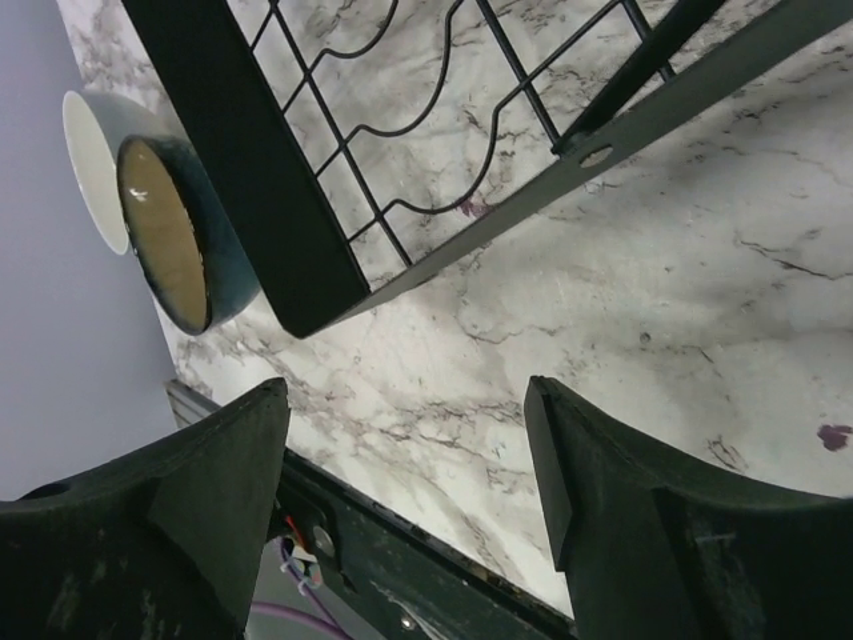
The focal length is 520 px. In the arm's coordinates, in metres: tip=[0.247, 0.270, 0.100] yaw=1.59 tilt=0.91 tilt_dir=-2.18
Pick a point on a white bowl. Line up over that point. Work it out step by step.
White bowl: at (99, 119)
Spot straight below the gripper: (574, 313)
Offset right in the picture: about -0.318 m
Offset up in the picture: about 0.074 m
Picture right, in the arm's axes = (cos(yaw), sin(yaw)) = (cos(1.59), sin(1.59)) = (-0.019, 1.000)
Picture up, in the arm's axes = (-sin(yaw), cos(yaw)) = (-1.000, -0.019)
Move = offset right * picture right + offset up * picture up = -0.318 * (-0.019, 1.000) + 0.074 * (-1.000, -0.019) = (-0.068, -0.319) m
New position = tip + move = (0.247, 0.270) + (-0.068, -0.319) = (0.179, -0.049) m
Length of the move = sqrt((-0.068)^2 + (-0.319)^2) = 0.326 m
Lined up before the move (within 0.02 m)? 0.326 >= 0.02, so no
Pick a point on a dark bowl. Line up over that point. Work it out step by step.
Dark bowl: at (184, 243)
Spot straight below the gripper: (574, 313)
Offset right in the picture: about -0.217 m
Offset up in the picture: about 0.005 m
Picture right, in the arm's axes = (cos(yaw), sin(yaw)) = (cos(1.59), sin(1.59)) = (-0.019, 1.000)
Picture up, in the arm's axes = (-sin(yaw), cos(yaw)) = (-1.000, -0.019)
Move = offset right * picture right + offset up * picture up = -0.217 * (-0.019, 1.000) + 0.005 * (-1.000, -0.019) = (-0.001, -0.217) m
New position = tip + move = (0.247, 0.270) + (-0.001, -0.217) = (0.246, 0.053) m
Length of the move = sqrt((-0.001)^2 + (-0.217)^2) = 0.217 m
Lined up before the move (within 0.02 m)? 0.217 >= 0.02, so no
